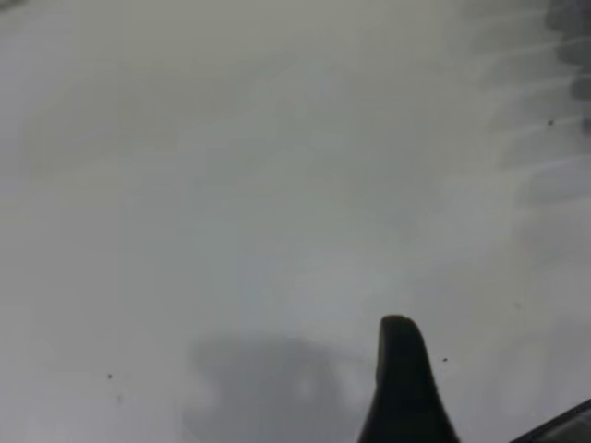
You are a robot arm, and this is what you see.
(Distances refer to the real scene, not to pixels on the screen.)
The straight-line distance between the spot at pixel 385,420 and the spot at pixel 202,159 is 476 mm.
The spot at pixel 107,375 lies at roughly 503 mm from the camera.
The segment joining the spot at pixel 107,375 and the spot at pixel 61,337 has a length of 54 mm.
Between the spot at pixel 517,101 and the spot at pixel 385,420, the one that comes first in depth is the spot at pixel 385,420.
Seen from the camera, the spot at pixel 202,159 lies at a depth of 541 mm.
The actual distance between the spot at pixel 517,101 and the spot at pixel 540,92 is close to 26 mm.
